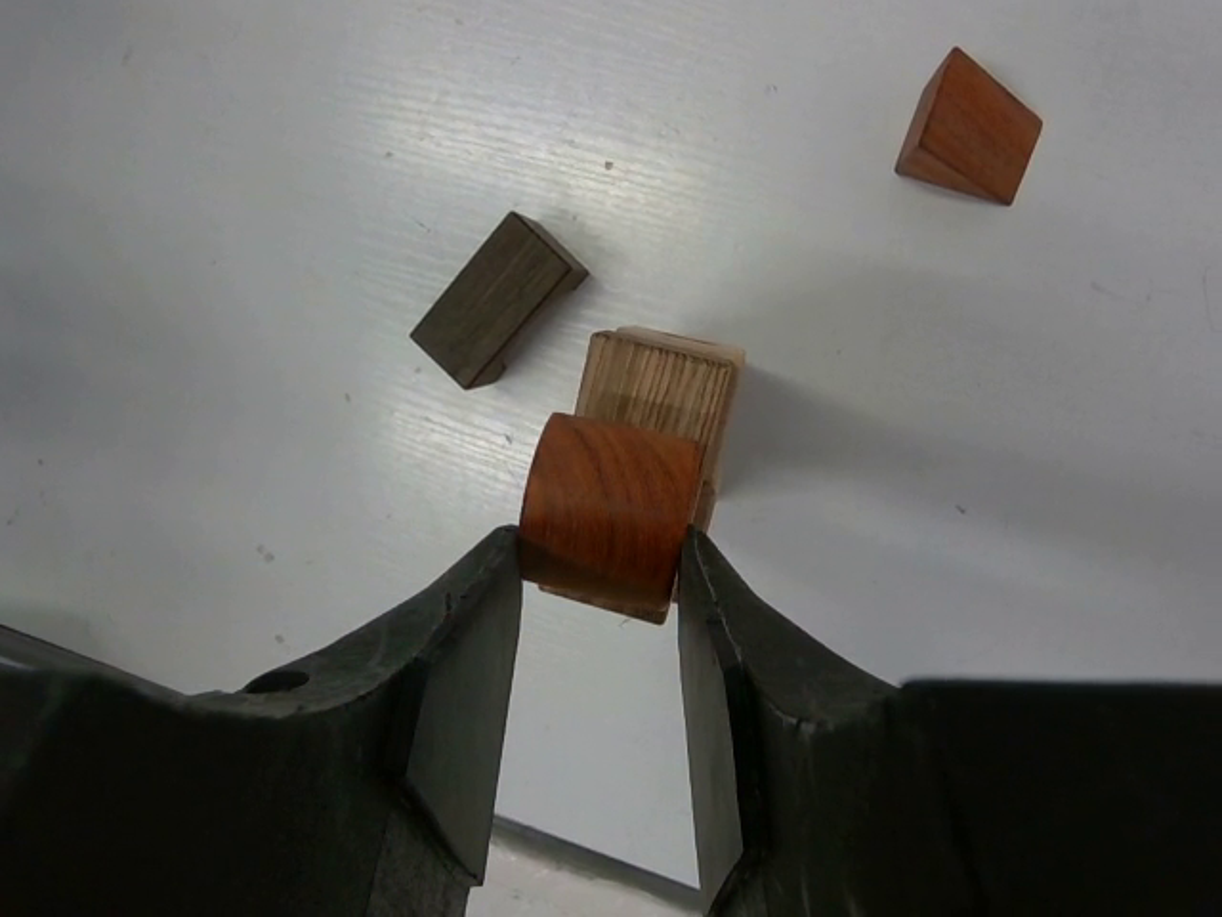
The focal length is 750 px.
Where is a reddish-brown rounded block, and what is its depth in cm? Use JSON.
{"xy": [608, 505], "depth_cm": 14.3}
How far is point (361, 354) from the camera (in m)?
0.31
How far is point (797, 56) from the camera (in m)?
0.26
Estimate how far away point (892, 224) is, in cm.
26.8
